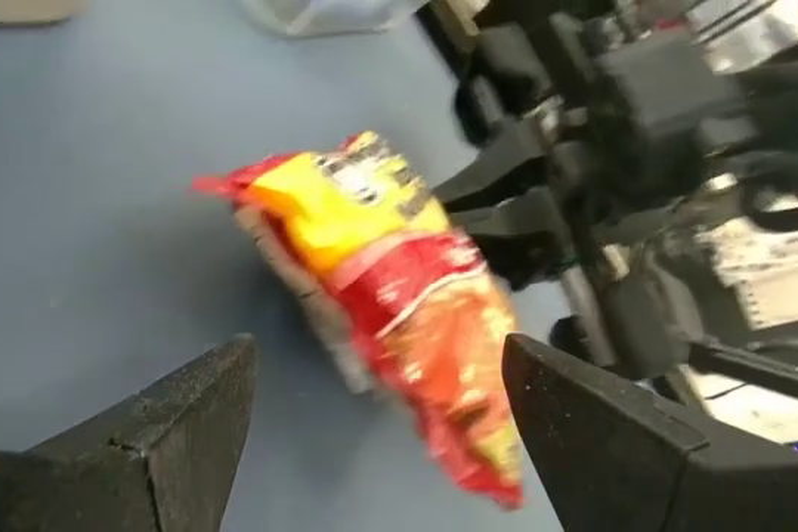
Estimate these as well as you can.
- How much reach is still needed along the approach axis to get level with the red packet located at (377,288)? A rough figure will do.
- 0.02 meters.
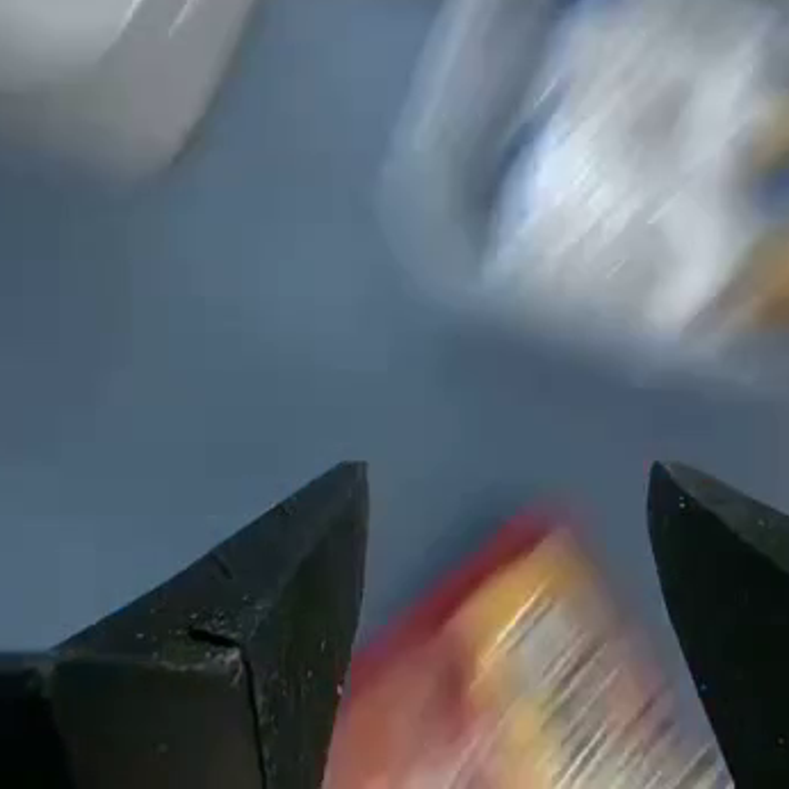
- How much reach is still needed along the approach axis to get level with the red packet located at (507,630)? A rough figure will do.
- 0.09 meters.
